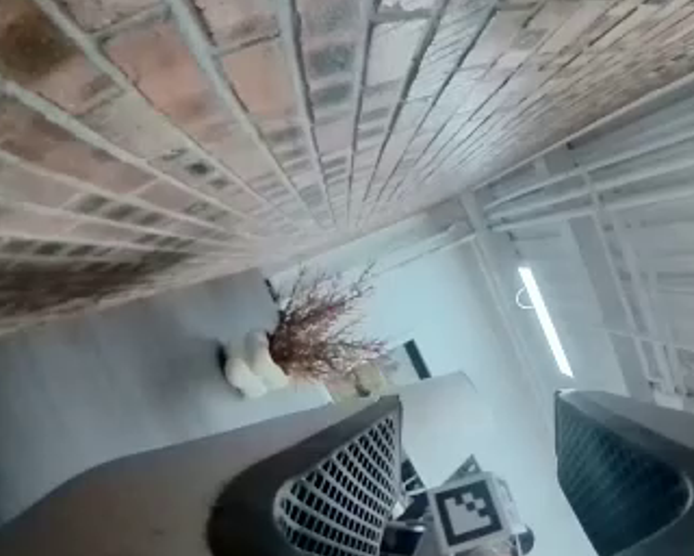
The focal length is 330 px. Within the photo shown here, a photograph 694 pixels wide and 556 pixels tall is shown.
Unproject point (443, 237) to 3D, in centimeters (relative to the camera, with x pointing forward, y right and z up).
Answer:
(363.7, 108.3, 45.0)

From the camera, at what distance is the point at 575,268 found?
244.6 centimetres

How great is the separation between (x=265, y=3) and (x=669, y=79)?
4.357 ft

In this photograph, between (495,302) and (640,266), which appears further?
(495,302)

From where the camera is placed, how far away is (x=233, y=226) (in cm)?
80.1

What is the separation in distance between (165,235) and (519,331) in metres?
3.478

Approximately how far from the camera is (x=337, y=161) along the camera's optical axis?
1.924 feet

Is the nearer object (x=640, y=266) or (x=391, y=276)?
(x=640, y=266)

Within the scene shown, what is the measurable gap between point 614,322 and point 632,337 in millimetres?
195

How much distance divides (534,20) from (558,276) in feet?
10.314

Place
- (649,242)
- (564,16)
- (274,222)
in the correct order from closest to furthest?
(564,16) → (274,222) → (649,242)

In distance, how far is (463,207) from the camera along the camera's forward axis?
11.027 ft

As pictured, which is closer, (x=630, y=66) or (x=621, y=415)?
(x=621, y=415)

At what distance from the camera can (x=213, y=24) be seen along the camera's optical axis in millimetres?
181

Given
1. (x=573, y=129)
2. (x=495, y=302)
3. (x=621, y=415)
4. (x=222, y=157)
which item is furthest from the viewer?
(x=495, y=302)

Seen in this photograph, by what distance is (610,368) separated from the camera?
2417 millimetres

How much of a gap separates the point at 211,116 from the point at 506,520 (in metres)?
0.450

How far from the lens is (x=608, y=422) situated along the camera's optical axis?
0.068m

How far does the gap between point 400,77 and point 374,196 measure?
84.0 cm

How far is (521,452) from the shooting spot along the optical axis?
3691 millimetres

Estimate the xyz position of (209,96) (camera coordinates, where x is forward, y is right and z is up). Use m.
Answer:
(0.263, -0.126, 0.145)

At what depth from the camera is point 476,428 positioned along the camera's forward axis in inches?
22.09

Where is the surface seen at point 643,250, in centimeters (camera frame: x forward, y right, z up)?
(168.6, 205.6, 12.4)
